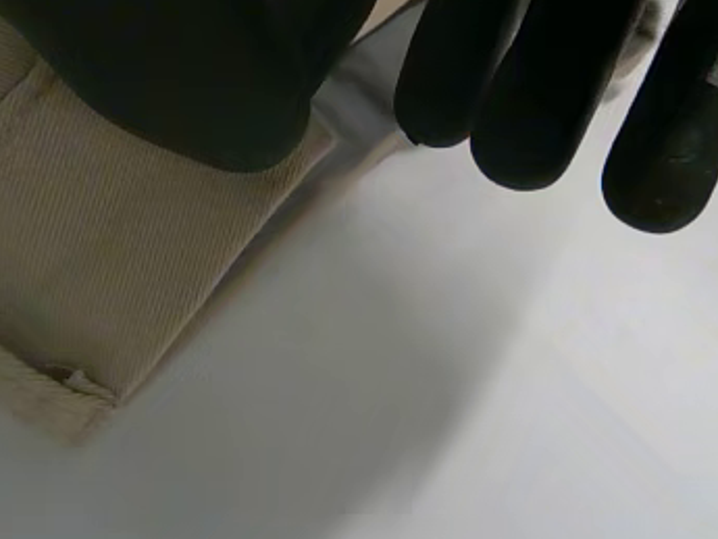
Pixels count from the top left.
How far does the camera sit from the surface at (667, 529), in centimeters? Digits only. 21.1
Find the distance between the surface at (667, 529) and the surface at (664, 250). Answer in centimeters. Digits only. 10.9
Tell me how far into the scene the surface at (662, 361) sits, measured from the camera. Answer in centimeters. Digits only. 24.8
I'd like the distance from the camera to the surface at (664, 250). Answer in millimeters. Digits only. 286
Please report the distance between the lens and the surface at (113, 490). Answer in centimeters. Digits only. 15.1
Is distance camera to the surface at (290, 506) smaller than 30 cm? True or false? True.
